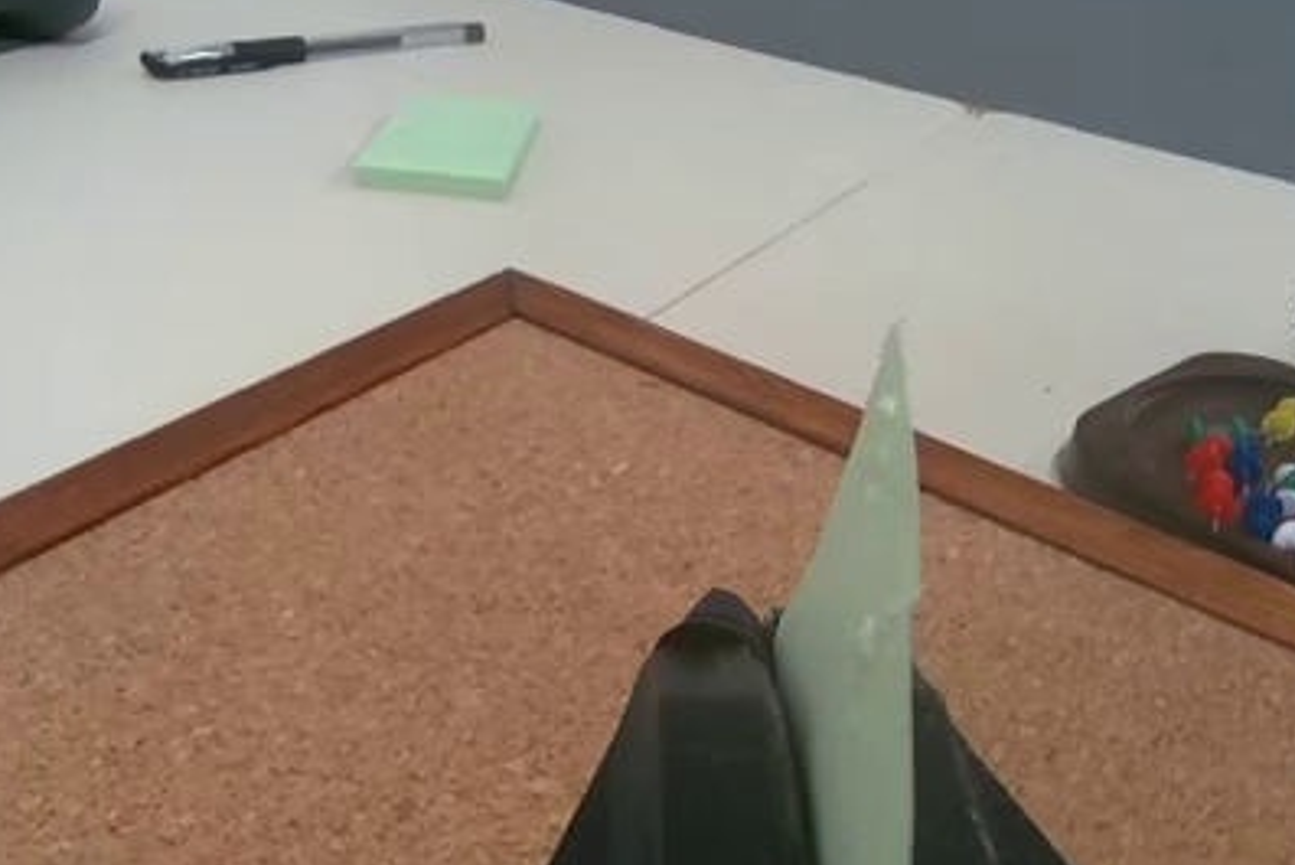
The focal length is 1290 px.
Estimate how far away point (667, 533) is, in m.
0.259
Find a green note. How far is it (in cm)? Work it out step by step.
Position in the image: (445, 141)
Opposite edges: (376, 137), (525, 153)
Size in pixels = sqrt((525 - 376)**2 + (153 - 137)**2) = 150 px
Actual size ~ 5.4 cm
Depth = focal length * actual size / size in pixels = 1290 * 5.4 / 150 = 46.4 cm
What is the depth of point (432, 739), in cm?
20.8
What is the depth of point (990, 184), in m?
0.472
